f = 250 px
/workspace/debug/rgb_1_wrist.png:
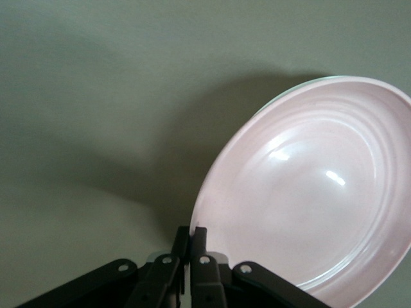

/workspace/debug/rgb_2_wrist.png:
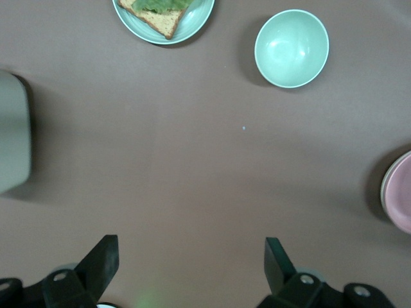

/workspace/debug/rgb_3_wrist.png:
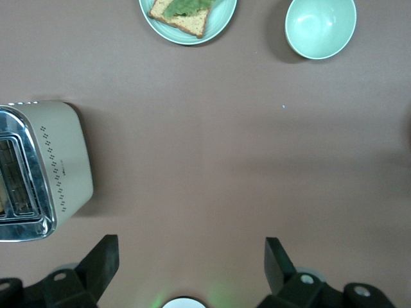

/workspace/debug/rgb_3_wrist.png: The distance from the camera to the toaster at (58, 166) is 46.9 cm.
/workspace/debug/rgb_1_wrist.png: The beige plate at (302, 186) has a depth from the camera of 20.9 cm.
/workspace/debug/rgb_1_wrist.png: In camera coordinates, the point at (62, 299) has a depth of 9.0 cm.
